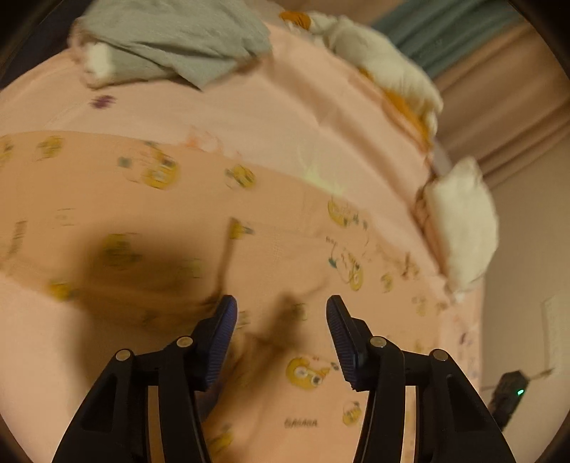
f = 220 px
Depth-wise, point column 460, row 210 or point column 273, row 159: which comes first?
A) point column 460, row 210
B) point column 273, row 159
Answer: B)
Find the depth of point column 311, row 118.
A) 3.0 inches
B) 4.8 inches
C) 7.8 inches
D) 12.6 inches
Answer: D)
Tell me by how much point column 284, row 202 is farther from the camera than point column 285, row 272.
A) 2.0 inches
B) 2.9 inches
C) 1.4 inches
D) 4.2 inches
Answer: C)
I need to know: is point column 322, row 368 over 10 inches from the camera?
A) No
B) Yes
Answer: A)
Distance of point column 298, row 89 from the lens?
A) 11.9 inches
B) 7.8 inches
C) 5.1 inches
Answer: A)
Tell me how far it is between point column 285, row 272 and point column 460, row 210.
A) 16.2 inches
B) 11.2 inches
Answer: A)
